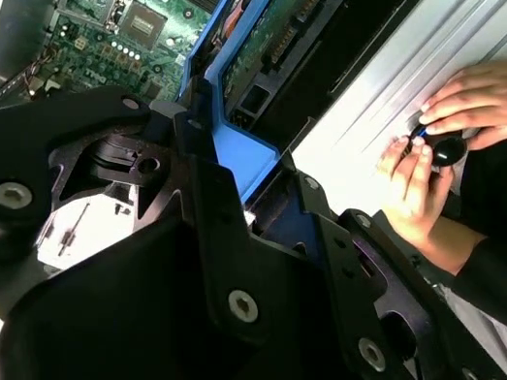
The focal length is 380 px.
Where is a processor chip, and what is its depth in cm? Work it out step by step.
Location: (142, 23)
Opposite edges: (126, 16), (159, 34)
Apparent size = sqrt((159 - 126)^2 + (34 - 16)^2) = 38 px
Real size: about 4.0 cm
Depth = focal length * real size / apparent size = 380 * 4.0 / 38 = 40.0 cm
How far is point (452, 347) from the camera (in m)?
0.085
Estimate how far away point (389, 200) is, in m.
0.519
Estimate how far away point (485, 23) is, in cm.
43.8
